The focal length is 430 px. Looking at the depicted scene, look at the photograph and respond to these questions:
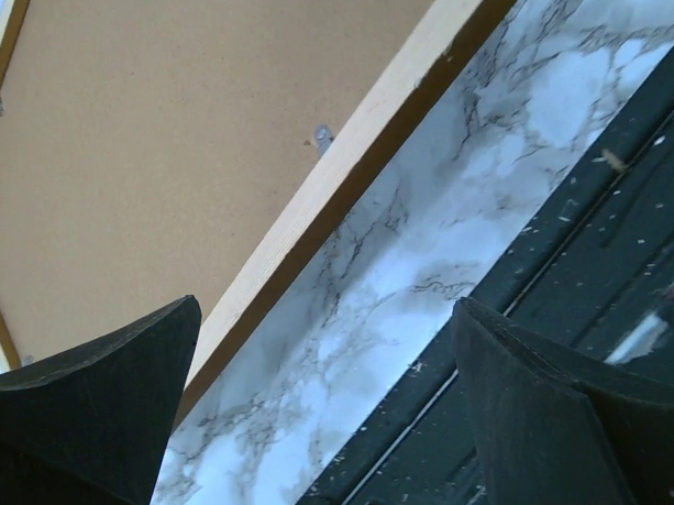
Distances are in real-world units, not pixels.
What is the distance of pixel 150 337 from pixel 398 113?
0.363ft

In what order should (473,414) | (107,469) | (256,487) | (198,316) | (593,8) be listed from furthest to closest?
(256,487), (593,8), (198,316), (473,414), (107,469)

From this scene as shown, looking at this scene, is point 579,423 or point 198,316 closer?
point 579,423

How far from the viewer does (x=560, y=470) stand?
74 mm

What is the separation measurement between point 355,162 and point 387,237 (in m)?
0.14

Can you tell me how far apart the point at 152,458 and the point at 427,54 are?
15.0 centimetres

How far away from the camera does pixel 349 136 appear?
0.544 ft

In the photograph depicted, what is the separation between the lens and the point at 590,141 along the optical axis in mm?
250

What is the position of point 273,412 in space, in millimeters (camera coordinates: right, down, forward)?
(-51, 127, 343)

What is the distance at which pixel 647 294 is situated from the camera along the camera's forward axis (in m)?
0.25

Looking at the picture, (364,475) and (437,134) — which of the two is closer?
(437,134)

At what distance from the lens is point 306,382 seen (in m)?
0.33

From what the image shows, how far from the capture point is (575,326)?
0.27 m

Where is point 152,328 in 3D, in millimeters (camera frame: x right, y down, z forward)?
(-48, 20, 112)

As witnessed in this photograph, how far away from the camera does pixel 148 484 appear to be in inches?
4.29

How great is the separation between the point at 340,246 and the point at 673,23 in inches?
9.14

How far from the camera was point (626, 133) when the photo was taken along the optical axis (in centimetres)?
24.5

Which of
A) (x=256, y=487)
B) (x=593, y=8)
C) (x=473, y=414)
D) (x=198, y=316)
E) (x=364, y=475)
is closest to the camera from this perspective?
(x=473, y=414)

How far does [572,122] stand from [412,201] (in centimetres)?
10.6

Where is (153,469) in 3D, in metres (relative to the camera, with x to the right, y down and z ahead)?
(-0.048, 0.057, 0.112)

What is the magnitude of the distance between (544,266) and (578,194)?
0.05 meters

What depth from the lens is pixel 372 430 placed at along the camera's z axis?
1.050 feet
